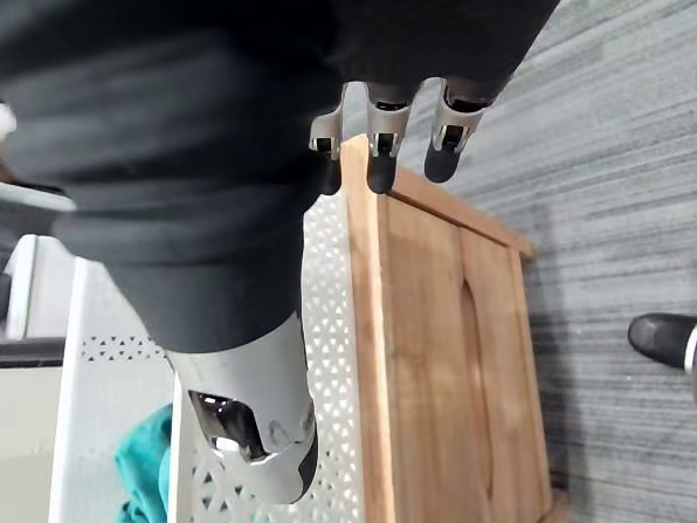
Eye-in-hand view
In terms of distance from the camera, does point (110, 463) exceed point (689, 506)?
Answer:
No.
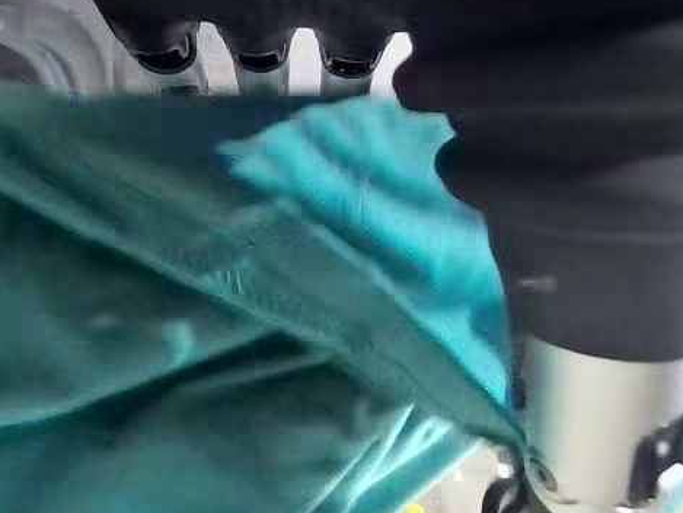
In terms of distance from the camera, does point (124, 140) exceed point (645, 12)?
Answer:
Yes.
